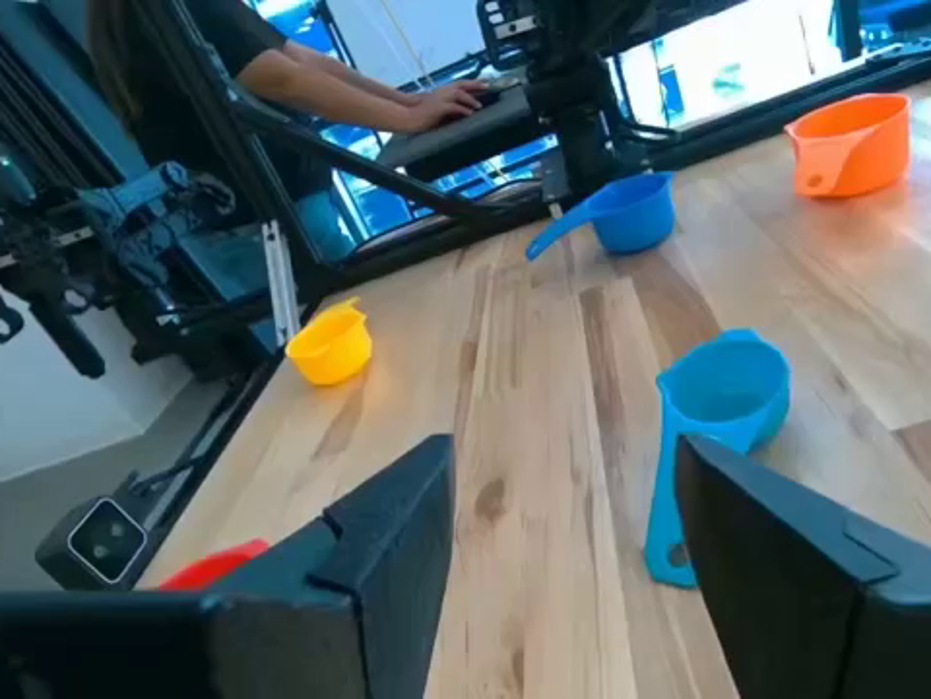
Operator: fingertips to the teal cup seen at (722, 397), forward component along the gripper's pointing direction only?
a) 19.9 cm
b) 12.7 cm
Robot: a
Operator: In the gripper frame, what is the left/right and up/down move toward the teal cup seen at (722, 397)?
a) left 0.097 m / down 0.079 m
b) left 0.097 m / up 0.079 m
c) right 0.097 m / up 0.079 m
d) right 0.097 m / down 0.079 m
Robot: d
